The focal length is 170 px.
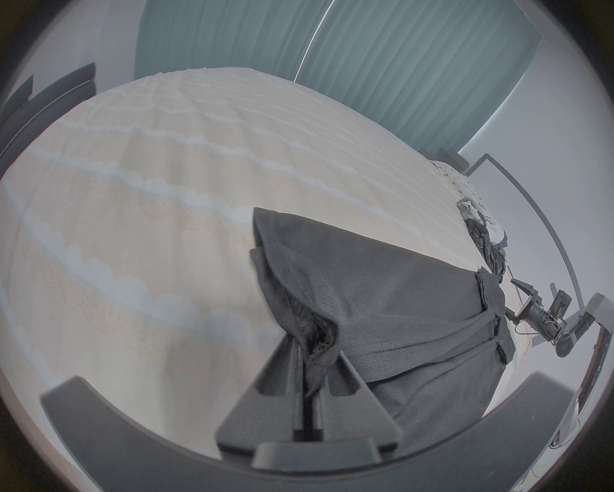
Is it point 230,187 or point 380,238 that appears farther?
point 380,238

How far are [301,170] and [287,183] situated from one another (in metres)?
0.035

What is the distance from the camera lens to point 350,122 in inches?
18.75

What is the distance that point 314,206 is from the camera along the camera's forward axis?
0.155 metres

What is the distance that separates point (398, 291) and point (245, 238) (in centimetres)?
13.9

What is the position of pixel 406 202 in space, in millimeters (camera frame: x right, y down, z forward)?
(182, -78, 268)

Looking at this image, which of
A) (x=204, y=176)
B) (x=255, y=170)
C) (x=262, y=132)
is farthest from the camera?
(x=262, y=132)

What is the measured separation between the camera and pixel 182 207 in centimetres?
10.0

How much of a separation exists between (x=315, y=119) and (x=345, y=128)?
0.107 metres

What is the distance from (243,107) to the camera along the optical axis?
0.764 feet

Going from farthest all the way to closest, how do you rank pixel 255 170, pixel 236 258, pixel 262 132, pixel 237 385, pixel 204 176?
pixel 262 132 → pixel 255 170 → pixel 204 176 → pixel 236 258 → pixel 237 385

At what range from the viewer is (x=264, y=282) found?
9.6 cm

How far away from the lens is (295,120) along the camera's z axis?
0.904 ft

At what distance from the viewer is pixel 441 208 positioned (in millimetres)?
395

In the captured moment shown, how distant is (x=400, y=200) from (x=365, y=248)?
17.7cm

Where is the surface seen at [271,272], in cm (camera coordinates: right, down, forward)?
(-2.1, 1.6, 9.8)

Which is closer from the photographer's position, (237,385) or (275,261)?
(237,385)

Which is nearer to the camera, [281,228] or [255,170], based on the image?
[281,228]

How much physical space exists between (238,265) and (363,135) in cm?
52.3

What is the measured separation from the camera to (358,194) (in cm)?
20.2

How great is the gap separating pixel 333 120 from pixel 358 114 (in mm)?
551

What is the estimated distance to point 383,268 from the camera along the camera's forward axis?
0.144 meters

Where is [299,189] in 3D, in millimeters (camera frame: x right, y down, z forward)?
(-7, -57, 160)
